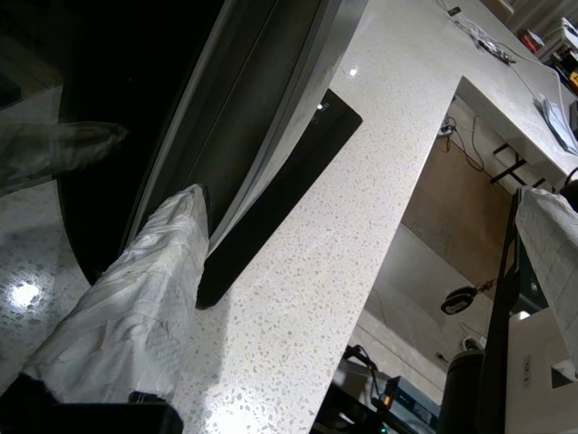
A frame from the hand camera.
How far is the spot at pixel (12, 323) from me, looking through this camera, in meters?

0.222 m

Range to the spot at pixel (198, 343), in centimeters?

25.7 cm

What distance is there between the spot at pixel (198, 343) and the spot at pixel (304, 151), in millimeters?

202 mm

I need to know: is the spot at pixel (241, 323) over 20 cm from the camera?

Yep

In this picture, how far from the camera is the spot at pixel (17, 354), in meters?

0.217 m

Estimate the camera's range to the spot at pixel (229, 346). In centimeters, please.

26.2 cm

